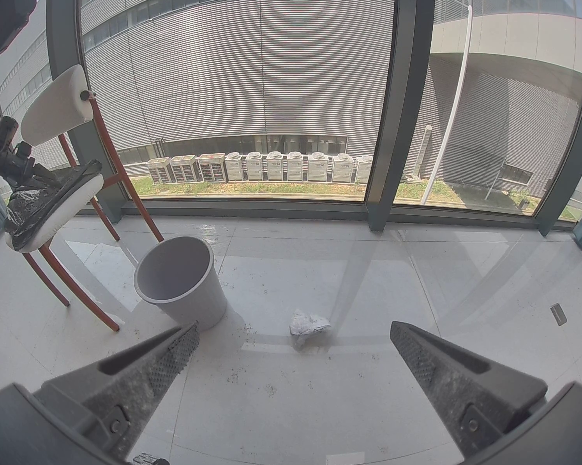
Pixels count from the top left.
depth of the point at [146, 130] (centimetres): 81
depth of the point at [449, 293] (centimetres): 66
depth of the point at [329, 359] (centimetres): 53
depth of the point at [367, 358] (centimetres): 52
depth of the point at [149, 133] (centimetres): 82
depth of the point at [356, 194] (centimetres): 99
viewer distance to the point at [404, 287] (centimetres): 70
